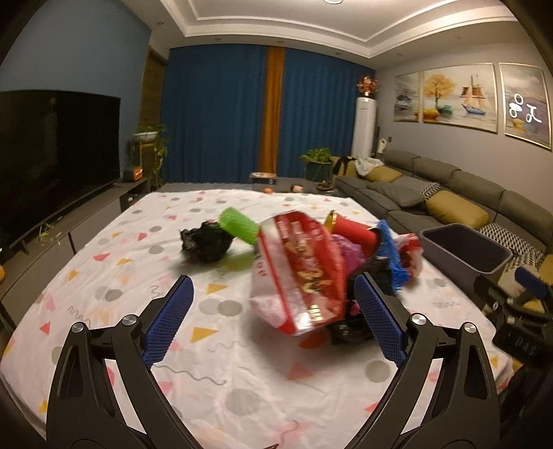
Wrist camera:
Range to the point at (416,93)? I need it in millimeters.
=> About 2010 mm.
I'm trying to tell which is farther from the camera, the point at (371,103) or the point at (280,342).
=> The point at (371,103).
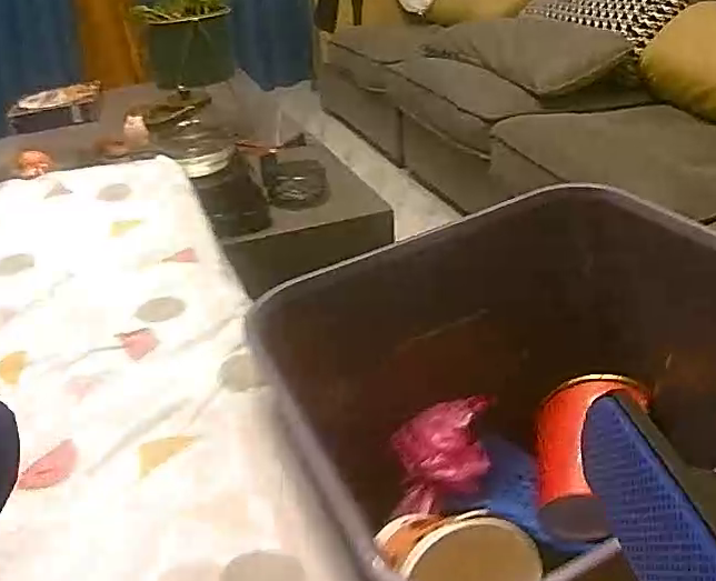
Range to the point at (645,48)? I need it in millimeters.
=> About 1626 mm.
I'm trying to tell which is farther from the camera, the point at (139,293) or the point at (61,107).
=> The point at (61,107).
